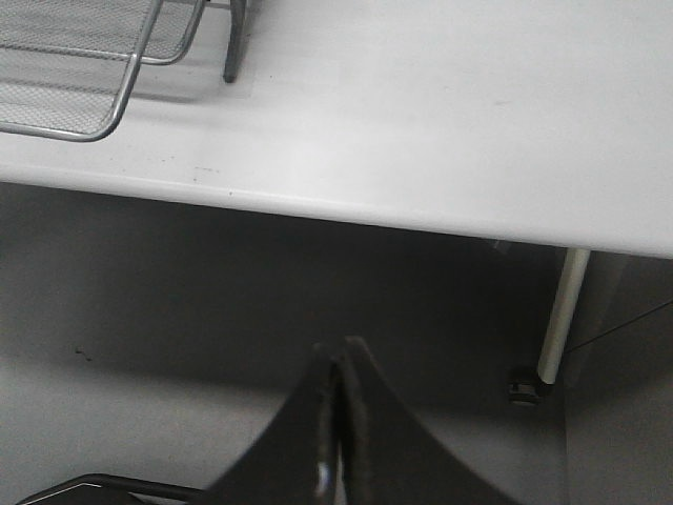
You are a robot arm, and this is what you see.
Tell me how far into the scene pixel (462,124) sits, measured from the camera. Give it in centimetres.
Estimated at 43.8 cm.
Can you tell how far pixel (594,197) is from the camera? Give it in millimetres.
Estimated at 410 mm.
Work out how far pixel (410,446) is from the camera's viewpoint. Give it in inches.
Roughly 2.8 in from the viewpoint.
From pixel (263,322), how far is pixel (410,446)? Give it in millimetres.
I get 1009 mm.
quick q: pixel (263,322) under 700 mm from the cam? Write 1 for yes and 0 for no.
0
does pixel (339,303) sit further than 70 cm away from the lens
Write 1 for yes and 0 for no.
1
